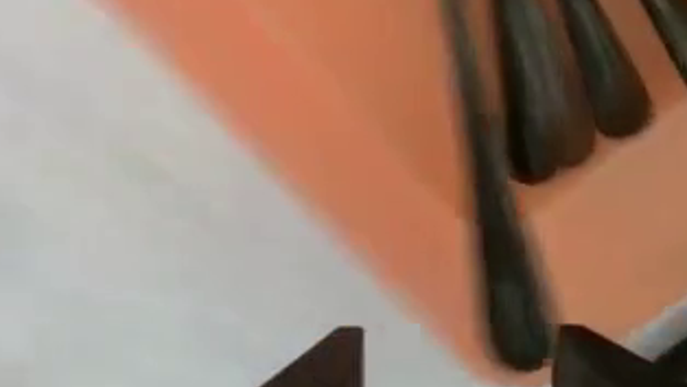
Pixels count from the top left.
Weighing the dark spoons at <602, 75> against pixel <283, 210> for camera distance, the nearer is the dark spoons at <602, 75>.
Weighing pixel <528, 357> against pixel <138, 320> for camera distance, the nearer is pixel <528, 357>.
A straight line from the dark spoons at <602, 75> to pixel <287, 307> would be 0.13 m long.
The distance between the lens and pixel <189, 121> is 0.22 m.
The range from the camera to pixel <331, 326> is 0.25 m.
The actual distance between pixel <189, 121> and pixel <331, 326> is close to 0.08 m.
Pixel <287, 307> has a depth from the camera of 0.25 m.
